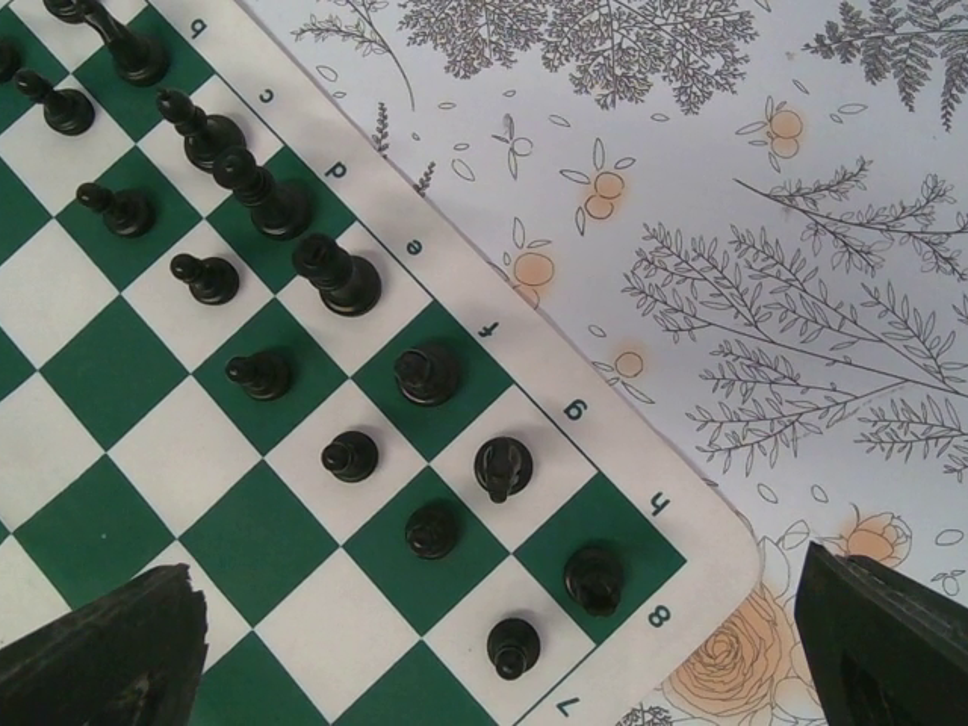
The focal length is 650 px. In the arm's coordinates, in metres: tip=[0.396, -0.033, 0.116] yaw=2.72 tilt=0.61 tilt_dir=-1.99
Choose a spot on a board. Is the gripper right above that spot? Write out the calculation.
Board: pixel (71, 462)
Where the gripper would land: (521, 536)
Offset right in the image ≈ -0.144 m
Offset up in the image ≈ 0.024 m
Image right, in the arm's axes = (cos(yaw), sin(yaw)) = (cos(2.72), sin(2.72)) = (-0.912, 0.409)
Image up, in the arm's axes = (-sin(yaw), cos(yaw)) = (-0.409, -0.912)
Move = offset right * image right + offset up * image up = -0.144 * (-0.912, 0.409) + 0.024 * (-0.409, -0.912) = (0.122, -0.081) m
New position = tip + move = (0.396, -0.033) + (0.122, -0.081) = (0.518, -0.114) m
Length of the move = sqrt(0.122^2 + (-0.081)^2) = 0.146 m
Lined up (within 0.02 m)? 0.146 >= 0.02, so no
